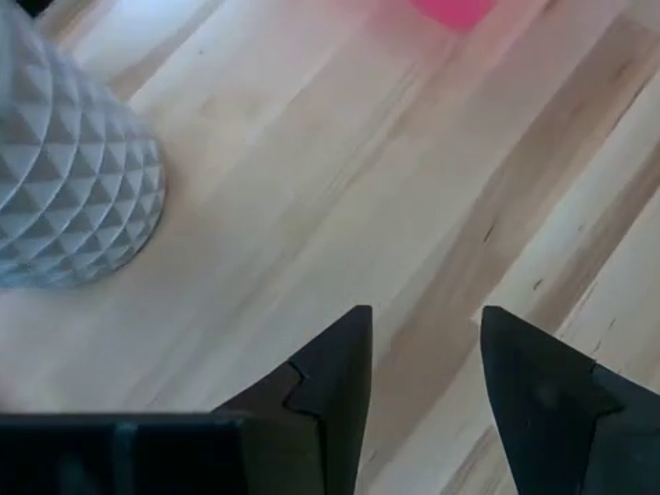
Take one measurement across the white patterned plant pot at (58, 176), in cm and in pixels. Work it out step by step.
Physical span ≈ 12.0 cm
Edges: (57, 51), (57, 285)
Span in pixels = 285 - 51 = 234 px
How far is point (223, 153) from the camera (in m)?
0.29
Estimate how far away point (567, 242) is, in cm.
27.6
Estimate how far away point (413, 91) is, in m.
0.30
